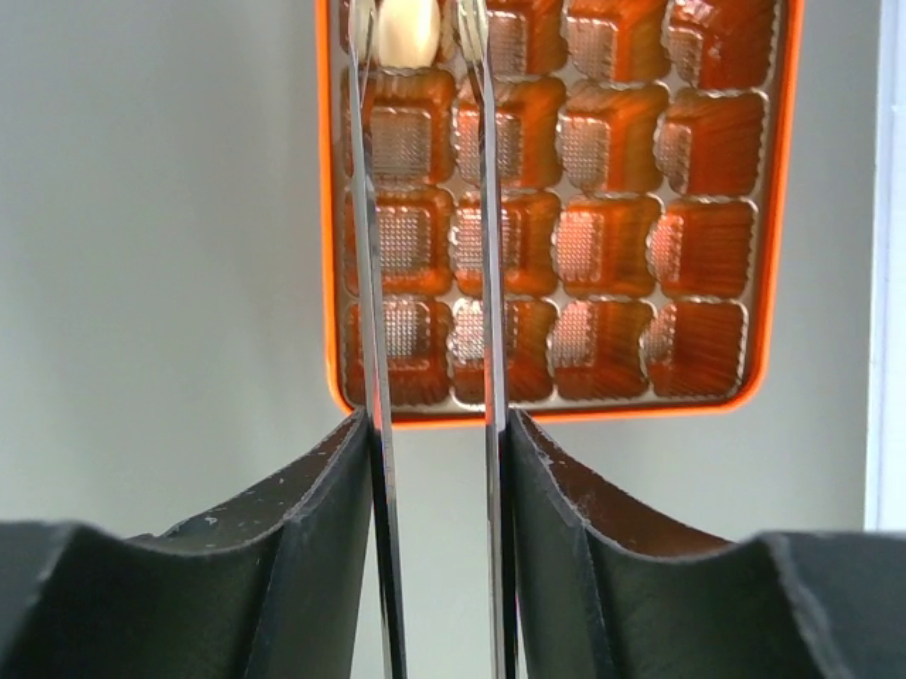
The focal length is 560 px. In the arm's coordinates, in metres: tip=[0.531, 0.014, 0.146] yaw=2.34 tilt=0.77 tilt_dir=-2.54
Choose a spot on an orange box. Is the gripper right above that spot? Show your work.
Orange box: pixel (566, 415)
Going straight down, the gripper lands at: (403, 359)
Error right in the image ≈ 0.063 m
Error up in the image ≈ -0.017 m
Image right, in the arm's axes = (cos(yaw), sin(yaw)) = (cos(2.34), sin(2.34)) = (-0.696, 0.718)
Image up, in the arm's axes = (-sin(yaw), cos(yaw)) = (-0.718, -0.696)
Move = error right · image right + error up · image up = 0.063 · (-0.696, 0.718) + (-0.017) · (-0.718, -0.696) = (-0.032, 0.057) m
Goal = tip + move = (0.531, 0.014) + (-0.032, 0.057) = (0.499, 0.071) m
Length of the move = √((-0.032)² + 0.057²) = 0.065 m
Lined up (within 0.02 m)? 0.065 ≥ 0.02, so no
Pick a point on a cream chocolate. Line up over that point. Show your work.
Cream chocolate: pixel (405, 36)
Going straight down, the gripper lands at: (403, 359)
Error right in the image ≈ -0.003 m
Error up in the image ≈ 0.128 m
Image right, in the arm's axes = (cos(yaw), sin(yaw)) = (cos(2.34), sin(2.34)) = (-0.696, 0.718)
Image up, in the arm's axes = (-sin(yaw), cos(yaw)) = (-0.718, -0.696)
Move = error right · image right + error up · image up = -0.003 · (-0.696, 0.718) + 0.128 · (-0.718, -0.696) = (-0.090, -0.091) m
Goal = tip + move = (0.531, 0.014) + (-0.090, -0.091) = (0.441, -0.077) m
Length of the move = √((-0.090)² + (-0.091)²) = 0.128 m
Lined up before the move (within 0.02 m)? 0.128 ≥ 0.02, so no
